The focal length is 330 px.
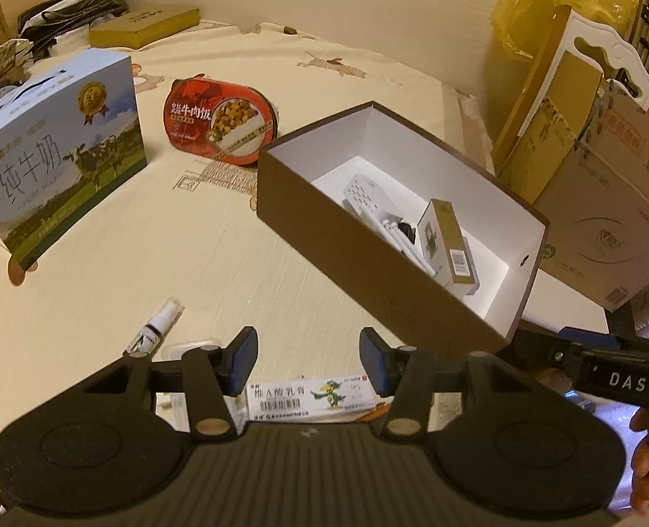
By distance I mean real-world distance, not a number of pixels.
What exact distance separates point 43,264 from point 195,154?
0.309 m

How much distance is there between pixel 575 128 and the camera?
383 mm

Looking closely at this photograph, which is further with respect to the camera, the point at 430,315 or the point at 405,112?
the point at 405,112

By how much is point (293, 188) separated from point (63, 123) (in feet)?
1.016

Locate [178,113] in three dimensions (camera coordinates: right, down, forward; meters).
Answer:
(-0.242, -0.251, 0.464)

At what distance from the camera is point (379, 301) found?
14.29 inches

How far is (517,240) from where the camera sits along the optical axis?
1.449 ft

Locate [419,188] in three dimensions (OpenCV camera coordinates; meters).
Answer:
(0.160, -0.125, 0.524)

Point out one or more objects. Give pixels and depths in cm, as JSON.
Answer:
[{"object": "blue milk carton", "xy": [53, 152], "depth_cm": 28.3}, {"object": "small white medicine carton", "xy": [315, 394], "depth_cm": 29.4}, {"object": "red meal bowl", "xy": [219, 121], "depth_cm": 46.1}, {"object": "small spray bottle", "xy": [155, 326], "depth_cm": 30.9}, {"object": "flat olive box", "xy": [144, 23], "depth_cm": 76.0}]

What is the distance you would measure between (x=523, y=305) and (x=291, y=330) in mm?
258

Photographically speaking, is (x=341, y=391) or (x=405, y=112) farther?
(x=405, y=112)

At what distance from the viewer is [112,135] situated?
36.6 centimetres

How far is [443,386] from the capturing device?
92mm

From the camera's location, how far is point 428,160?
47.9 cm

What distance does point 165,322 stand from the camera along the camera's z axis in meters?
0.319

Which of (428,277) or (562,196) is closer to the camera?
(428,277)

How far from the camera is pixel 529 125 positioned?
0.593m

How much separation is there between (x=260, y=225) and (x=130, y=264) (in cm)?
18.5
